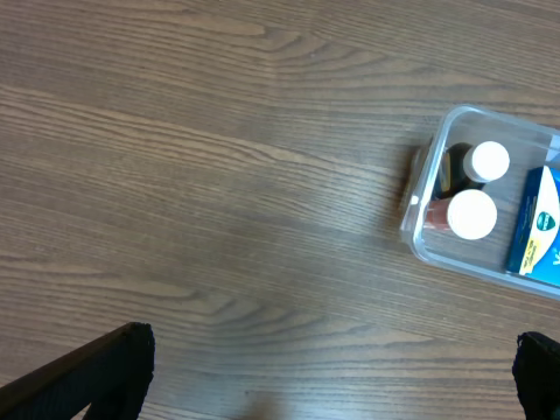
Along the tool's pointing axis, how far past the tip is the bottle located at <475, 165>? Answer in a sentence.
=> Along where the gripper points, the separation between its tips and the bottle located at <475, 165> is 203 millimeters.
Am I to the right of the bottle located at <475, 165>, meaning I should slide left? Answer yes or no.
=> no
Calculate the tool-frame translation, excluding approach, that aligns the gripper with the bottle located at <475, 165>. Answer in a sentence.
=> Aligning the claw with the bottle located at <475, 165> in the end effector's frame takes 108 millimeters right and 23 millimeters down.
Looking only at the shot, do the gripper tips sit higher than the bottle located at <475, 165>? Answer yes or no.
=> No.
